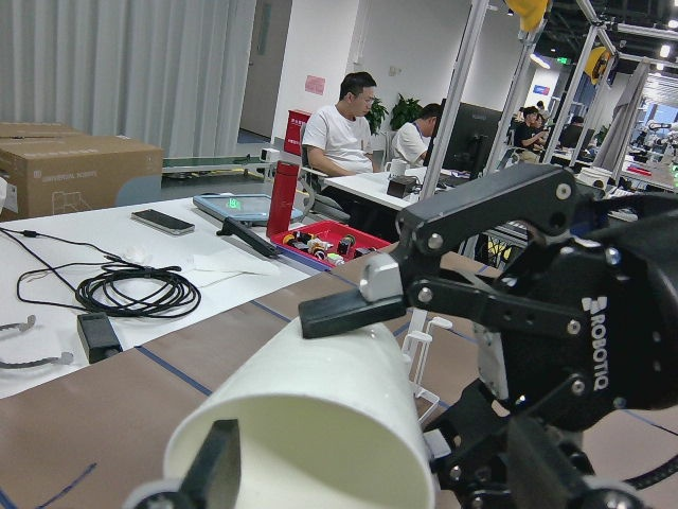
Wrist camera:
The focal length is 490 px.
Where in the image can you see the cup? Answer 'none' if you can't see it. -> [306, 423]
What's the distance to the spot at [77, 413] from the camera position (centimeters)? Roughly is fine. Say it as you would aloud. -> fifty-six centimetres
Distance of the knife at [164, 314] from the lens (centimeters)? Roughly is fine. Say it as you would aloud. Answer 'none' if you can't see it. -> none
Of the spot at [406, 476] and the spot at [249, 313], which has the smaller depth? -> the spot at [406, 476]
